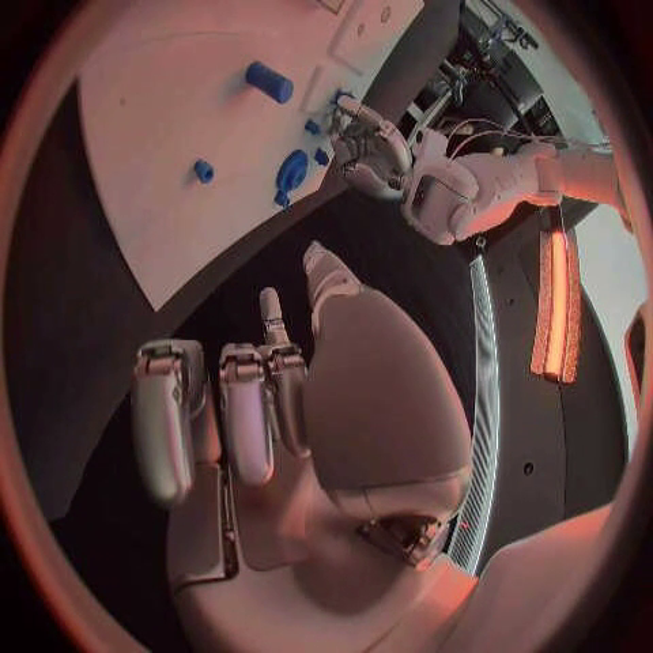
What is the direct line distance between the spot at pixel (x=479, y=348) and the spot at pixel (x=305, y=158)? Report lengths in mm.
2045 mm
How far away does the spot at pixel (x=240, y=191) sit from the point where this was shot? Report lengths in mm.
186 mm
The spot at pixel (x=204, y=280) is how far from the camera? Report lengths in mm.
263 mm
